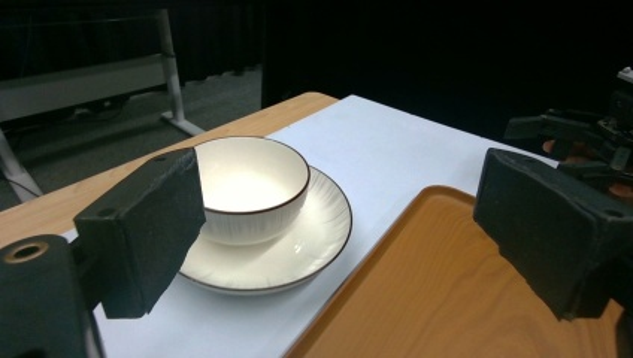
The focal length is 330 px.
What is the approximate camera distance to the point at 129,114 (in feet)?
6.278

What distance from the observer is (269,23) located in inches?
34.70

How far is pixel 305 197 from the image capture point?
26.6 centimetres

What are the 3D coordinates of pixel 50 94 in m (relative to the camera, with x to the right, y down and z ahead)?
(-1.142, -0.363, 1.376)

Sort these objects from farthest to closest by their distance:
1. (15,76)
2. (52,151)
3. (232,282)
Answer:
(52,151) → (15,76) → (232,282)

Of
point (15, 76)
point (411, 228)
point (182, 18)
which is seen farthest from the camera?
point (182, 18)

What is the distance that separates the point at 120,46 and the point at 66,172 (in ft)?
2.316

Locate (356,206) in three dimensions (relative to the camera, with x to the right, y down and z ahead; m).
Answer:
(0.044, 0.030, 0.362)

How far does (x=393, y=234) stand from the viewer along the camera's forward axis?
1.045ft

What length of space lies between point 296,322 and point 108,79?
1.691 metres

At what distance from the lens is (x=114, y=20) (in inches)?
62.49

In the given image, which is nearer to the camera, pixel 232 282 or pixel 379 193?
pixel 232 282

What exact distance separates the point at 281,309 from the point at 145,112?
2049 mm

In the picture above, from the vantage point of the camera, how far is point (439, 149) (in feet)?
1.613

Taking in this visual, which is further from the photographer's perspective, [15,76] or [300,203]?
[15,76]

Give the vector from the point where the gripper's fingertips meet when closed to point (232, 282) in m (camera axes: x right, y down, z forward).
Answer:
(-0.070, 0.085, 0.143)

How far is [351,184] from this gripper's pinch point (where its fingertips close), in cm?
29.2

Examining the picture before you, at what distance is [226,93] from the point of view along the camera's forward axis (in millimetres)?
2318

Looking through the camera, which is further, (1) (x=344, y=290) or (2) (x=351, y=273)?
(2) (x=351, y=273)

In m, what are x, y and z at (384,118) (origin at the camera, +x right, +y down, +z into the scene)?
(0.119, -0.107, 0.570)

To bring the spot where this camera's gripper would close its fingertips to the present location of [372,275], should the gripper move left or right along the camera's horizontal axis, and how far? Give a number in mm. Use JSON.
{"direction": "right", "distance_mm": 44}

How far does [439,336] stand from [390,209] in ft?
0.491

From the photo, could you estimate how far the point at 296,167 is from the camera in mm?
298

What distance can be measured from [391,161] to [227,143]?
23.6cm

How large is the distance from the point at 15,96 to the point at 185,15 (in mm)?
1195

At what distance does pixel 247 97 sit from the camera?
2.287 meters

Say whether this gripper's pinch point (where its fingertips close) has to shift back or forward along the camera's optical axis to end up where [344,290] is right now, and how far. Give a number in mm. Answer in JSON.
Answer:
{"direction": "forward", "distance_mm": 148}
